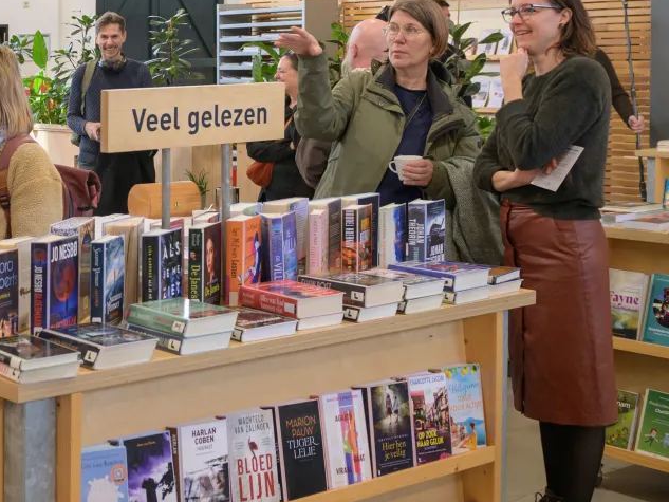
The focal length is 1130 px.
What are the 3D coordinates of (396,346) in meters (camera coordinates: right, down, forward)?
(0.17, 0.26, 3.11)

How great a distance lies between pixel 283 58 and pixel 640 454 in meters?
2.42

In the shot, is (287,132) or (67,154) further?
(67,154)

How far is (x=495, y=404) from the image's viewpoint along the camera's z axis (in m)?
3.24

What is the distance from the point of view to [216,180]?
332 inches

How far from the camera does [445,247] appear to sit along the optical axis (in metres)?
3.51

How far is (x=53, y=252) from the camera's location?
2.45m

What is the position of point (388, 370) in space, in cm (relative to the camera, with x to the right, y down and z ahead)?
(15, 33, 309)

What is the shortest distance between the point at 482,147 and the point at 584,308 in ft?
2.30

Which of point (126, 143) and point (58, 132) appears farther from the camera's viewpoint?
point (58, 132)

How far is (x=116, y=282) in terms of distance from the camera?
259cm

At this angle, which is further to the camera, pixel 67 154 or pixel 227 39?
pixel 227 39

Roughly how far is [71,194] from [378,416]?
1.38 m

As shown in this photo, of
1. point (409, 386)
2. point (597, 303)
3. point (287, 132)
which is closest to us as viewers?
point (409, 386)

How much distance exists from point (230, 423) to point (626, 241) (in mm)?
2449

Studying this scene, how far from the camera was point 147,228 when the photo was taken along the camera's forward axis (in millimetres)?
2723

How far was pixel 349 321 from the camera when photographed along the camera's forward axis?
282 centimetres

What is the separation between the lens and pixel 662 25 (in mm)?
8028

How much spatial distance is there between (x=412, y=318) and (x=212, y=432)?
24.5 inches

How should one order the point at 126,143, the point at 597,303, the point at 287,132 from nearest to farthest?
the point at 126,143 < the point at 597,303 < the point at 287,132

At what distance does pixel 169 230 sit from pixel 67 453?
1.97ft

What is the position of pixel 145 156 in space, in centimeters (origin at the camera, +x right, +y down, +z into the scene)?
(-126, -63, 751)

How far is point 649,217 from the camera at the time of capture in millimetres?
4611
